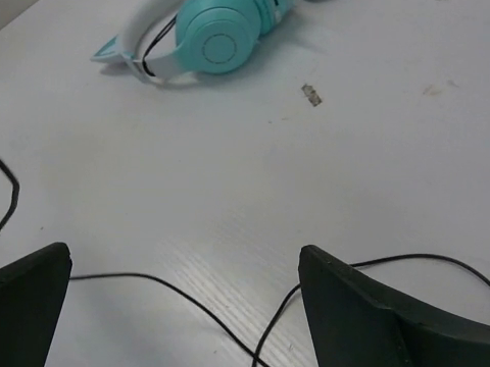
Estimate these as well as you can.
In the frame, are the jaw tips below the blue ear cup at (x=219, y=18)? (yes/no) yes
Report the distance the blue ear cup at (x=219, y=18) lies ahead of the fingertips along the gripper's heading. 28.5 centimeters
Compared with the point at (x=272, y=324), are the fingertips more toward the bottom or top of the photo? top
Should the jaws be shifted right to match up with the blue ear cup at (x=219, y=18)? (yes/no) yes
